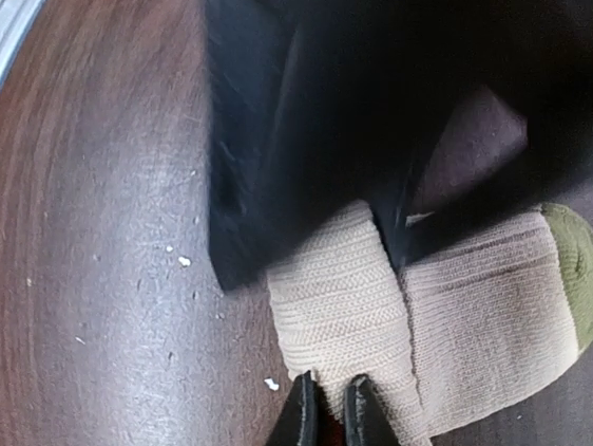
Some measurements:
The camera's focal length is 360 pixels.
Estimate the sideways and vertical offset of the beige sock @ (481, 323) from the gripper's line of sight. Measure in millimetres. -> 54 mm right and 0 mm up.
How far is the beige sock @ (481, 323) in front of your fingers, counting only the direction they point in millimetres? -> Approx. 24 mm.
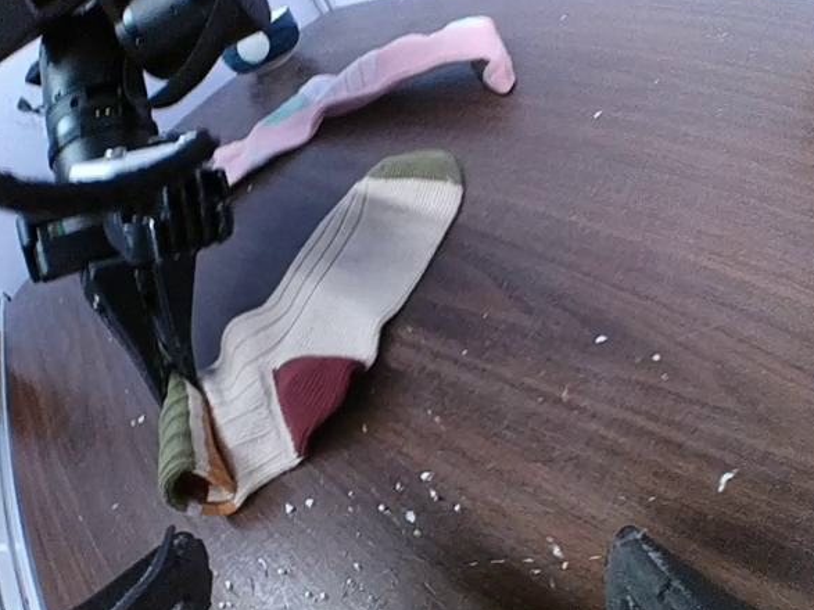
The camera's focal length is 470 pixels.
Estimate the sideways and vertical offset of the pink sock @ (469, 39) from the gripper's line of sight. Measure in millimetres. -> 47 mm right and 146 mm up.
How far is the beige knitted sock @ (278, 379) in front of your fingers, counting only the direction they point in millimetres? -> Approx. 105 mm.
